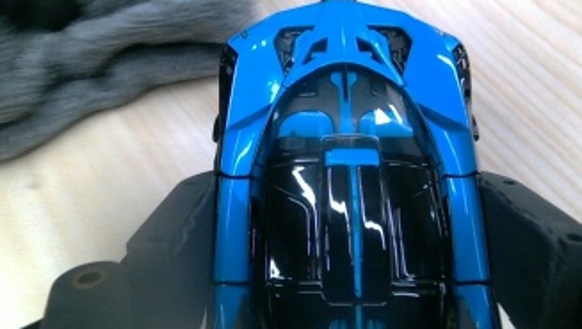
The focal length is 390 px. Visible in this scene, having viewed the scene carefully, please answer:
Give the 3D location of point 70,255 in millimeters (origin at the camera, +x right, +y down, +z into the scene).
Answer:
(-76, 31, 136)

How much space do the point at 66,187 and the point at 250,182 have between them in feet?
0.32

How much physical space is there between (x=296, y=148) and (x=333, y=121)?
0.033 ft

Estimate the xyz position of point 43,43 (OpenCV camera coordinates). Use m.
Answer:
(-0.091, -0.045, 0.148)

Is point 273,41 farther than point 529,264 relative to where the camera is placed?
Yes

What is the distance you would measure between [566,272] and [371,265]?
3.3cm

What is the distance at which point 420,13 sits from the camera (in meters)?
0.17

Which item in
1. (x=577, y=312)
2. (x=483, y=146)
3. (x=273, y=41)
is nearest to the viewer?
(x=577, y=312)

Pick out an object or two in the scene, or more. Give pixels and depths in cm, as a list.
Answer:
- blue toy car (346,182): 7.8 cm

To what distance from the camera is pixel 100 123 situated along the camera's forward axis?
0.515 feet

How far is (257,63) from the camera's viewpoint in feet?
0.30

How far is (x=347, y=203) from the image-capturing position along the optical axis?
7.8 centimetres

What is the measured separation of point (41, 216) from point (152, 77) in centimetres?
6.5

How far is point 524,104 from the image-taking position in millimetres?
150

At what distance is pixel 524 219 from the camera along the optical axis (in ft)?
0.22

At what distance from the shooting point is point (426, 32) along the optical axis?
9.3 centimetres

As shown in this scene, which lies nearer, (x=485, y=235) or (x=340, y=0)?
(x=485, y=235)

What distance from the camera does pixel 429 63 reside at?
0.09 meters
